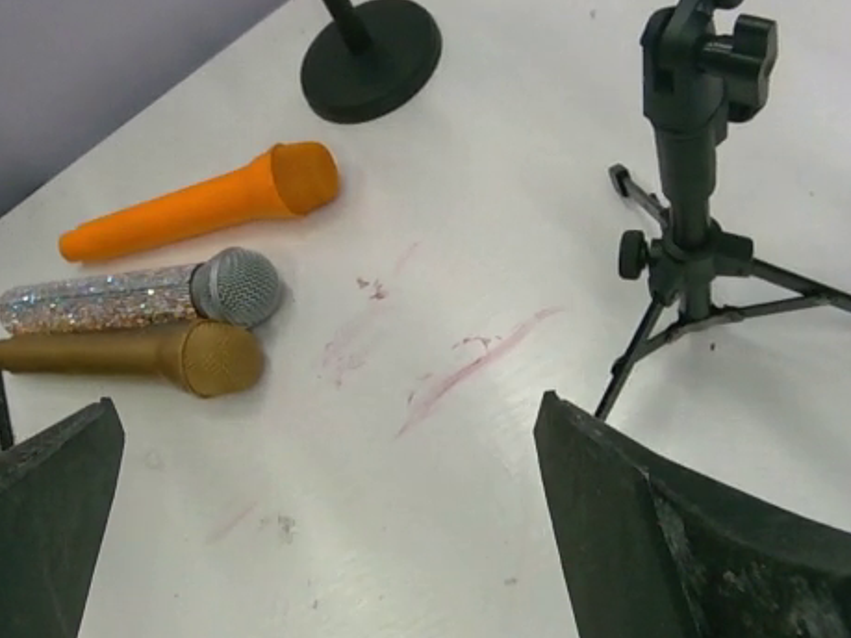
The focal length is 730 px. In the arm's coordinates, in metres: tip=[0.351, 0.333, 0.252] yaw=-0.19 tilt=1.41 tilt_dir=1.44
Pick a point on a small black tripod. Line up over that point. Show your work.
Small black tripod: at (705, 76)
Where the gripper would land: (540, 599)
Gap right in the image ≈ 0.098 m
Gap up in the image ≈ 0.106 m
Image right, in the arm's axes = (cos(yaw), sin(yaw)) = (cos(-0.19), sin(-0.19)) = (0.982, -0.189)
Image up, in the arm's axes = (-sin(yaw), cos(yaw)) = (0.189, 0.982)
Move = gap right * image right + gap up * image up = 0.098 * (0.982, -0.189) + 0.106 * (0.189, 0.982) = (0.116, 0.086) m
Target = tip + move = (0.351, 0.333) + (0.116, 0.086) = (0.467, 0.419) m
Length of the move = sqrt(0.116^2 + 0.086^2) = 0.144 m
Lined up before the move (within 0.02 m)? 0.144 >= 0.02, so no
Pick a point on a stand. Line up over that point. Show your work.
Stand: at (379, 51)
Where the gripper would land: (540, 599)
Gap right in the image ≈ -0.058 m
Gap up in the image ≈ 0.378 m
Image right, in the arm's axes = (cos(yaw), sin(yaw)) = (cos(-0.19), sin(-0.19)) = (0.982, -0.189)
Image up, in the arm's axes = (-sin(yaw), cos(yaw)) = (0.189, 0.982)
Move = gap right * image right + gap up * image up = -0.058 * (0.982, -0.189) + 0.378 * (0.189, 0.982) = (0.014, 0.382) m
Target = tip + move = (0.351, 0.333) + (0.014, 0.382) = (0.365, 0.715) m
Length of the move = sqrt(0.014^2 + 0.382^2) = 0.382 m
Lined up before the move (within 0.02 m)? 0.382 >= 0.02, so no
